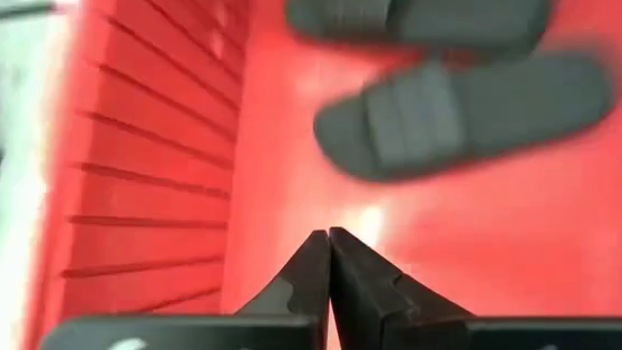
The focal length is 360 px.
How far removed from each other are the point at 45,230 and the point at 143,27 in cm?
15.1

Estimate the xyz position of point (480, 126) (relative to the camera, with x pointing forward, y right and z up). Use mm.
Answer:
(294, 136, 39)

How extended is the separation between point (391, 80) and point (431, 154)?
68 mm

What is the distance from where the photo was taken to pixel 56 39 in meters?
0.203

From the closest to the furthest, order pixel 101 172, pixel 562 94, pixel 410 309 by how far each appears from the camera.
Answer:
1. pixel 410 309
2. pixel 101 172
3. pixel 562 94

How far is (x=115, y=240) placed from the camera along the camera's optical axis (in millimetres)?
238

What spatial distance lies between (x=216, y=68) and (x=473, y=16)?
0.235m

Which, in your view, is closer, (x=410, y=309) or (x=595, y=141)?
(x=410, y=309)

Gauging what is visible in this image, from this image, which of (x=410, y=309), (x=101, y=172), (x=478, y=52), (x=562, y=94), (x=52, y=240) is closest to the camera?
(x=410, y=309)

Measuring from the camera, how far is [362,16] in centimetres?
31.6

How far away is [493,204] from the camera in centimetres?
31.1

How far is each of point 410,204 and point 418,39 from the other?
14.9cm

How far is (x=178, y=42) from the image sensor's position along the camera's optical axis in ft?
0.957

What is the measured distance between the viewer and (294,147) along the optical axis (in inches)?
14.52

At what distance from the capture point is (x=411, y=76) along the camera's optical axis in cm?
28.9

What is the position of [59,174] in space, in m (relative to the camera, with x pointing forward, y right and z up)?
(0.198, -0.143, 0.000)

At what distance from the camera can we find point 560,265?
0.948ft

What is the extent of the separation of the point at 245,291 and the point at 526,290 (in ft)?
0.816

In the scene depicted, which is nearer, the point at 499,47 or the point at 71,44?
the point at 71,44

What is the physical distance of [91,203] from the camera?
219 millimetres

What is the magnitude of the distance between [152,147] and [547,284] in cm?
32.7

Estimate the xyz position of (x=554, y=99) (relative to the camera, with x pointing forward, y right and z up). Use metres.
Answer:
(0.284, 0.188, 0.058)

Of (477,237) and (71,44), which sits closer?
(71,44)
